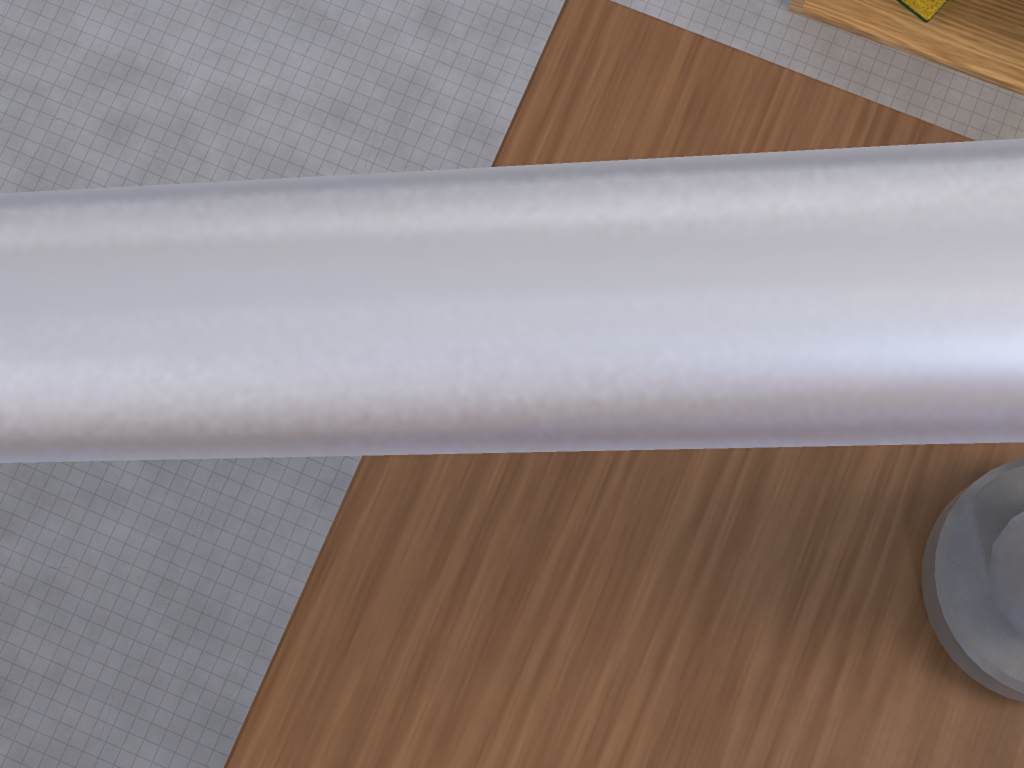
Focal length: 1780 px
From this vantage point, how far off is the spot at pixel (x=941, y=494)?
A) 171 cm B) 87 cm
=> B
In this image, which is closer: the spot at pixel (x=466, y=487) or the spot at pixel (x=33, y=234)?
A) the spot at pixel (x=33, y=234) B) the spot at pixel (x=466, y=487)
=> A
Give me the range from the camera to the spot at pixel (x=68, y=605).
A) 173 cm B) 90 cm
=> A
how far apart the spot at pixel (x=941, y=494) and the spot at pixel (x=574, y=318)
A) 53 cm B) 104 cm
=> A
